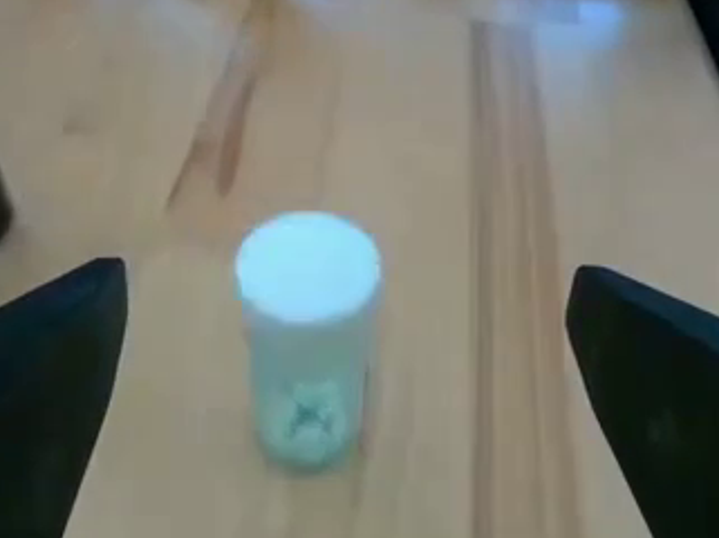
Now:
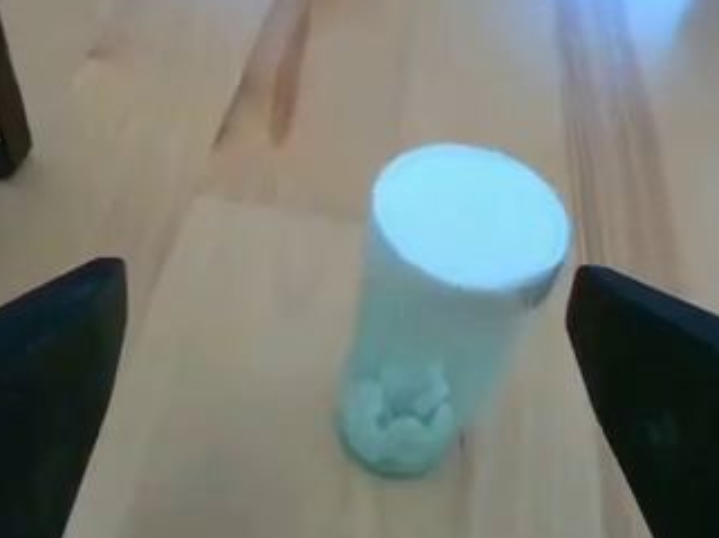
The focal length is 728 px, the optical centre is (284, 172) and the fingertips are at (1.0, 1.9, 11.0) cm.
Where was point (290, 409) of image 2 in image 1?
[224, 423]
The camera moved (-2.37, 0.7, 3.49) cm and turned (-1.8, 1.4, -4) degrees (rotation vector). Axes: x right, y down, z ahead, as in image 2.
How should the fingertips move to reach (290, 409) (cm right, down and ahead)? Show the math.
Match in image 1: (224, 423)
Lens distortion: small
Without the rotation = (224, 423) rotated by (1.8, -1.4, 4) degrees = (190, 393)
Shift in x = 190 - 290 = -100 px
Pixels from centre = 190 - 284 = -94 px
Depth = (focal length * move right - pixels from centre * move ahead) / shift = (728 * (-2.37) - (-94) * 3.49) / (-100) = (-1725.36 - (-328.06)) / (-100) = -1397.3 / (-100) = 14.0 cm
Right of the camera = (x - centre x) * depth / focal length = (290 - 284) * 14.0 / 728 = 0.1 cm
Down from the camera = (y - centre y) * depth / focal length = (409 - 172) * 14.0 / 728 = 4.6 cm
Offset = (right, down, depth) - fingertips = (0.1, 4.6, 14.0) - (1.0, 1.9, 11.0) = (-0.9, 2.7, 3.0) cm
Between the fingers? no
